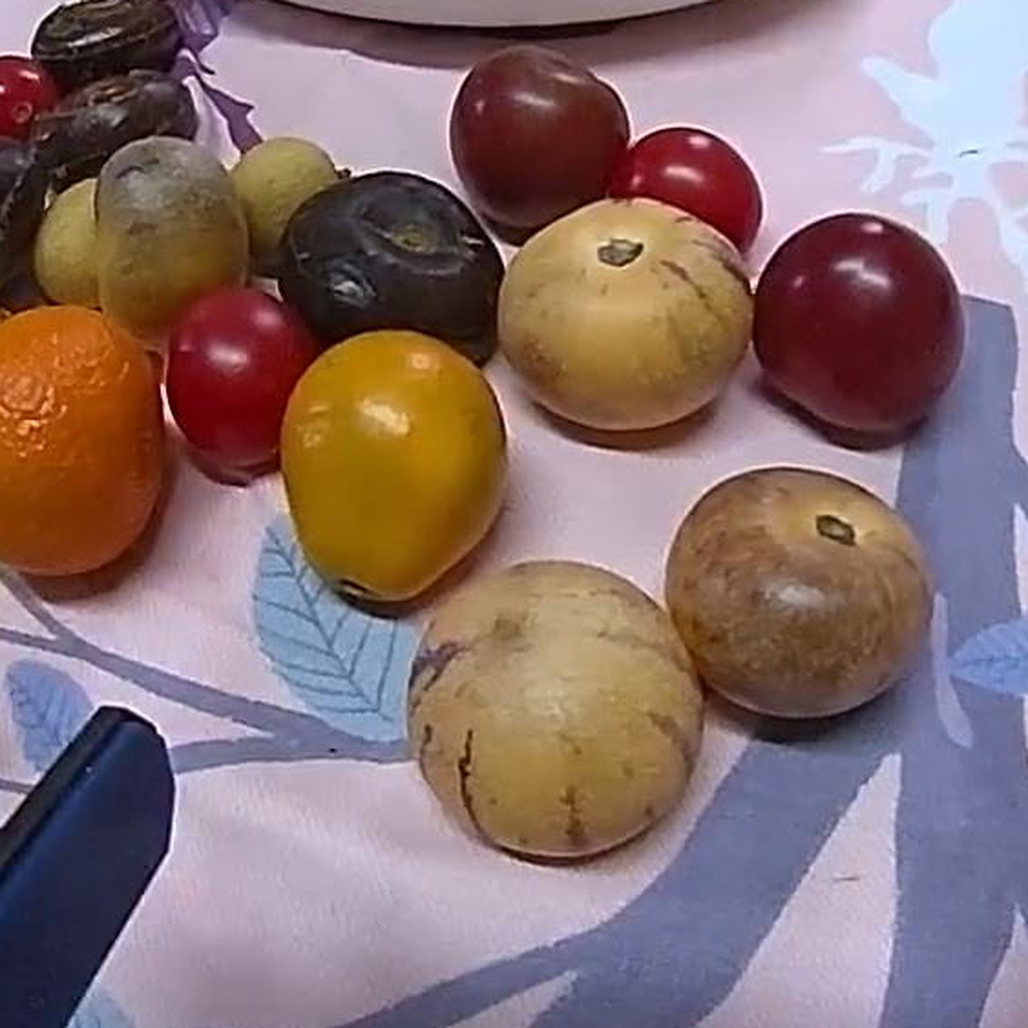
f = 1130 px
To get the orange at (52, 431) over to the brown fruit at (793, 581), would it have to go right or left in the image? right
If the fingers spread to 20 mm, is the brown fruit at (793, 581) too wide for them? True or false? true
